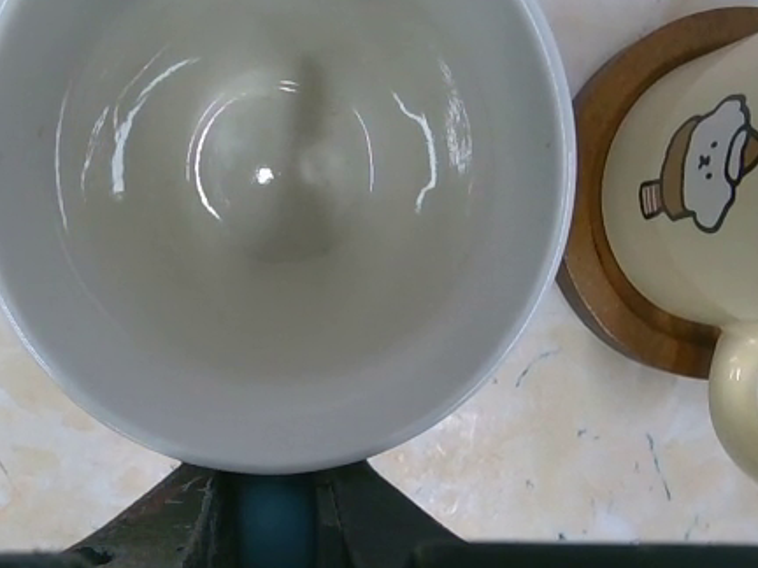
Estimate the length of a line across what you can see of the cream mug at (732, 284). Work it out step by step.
Physical size ≈ 10.5 cm
Edges: (732, 48), (732, 456)
Size in the image = 456 − 48 = 408 px
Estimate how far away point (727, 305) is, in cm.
16.9
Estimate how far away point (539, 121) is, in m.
0.099
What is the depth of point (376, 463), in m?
0.216
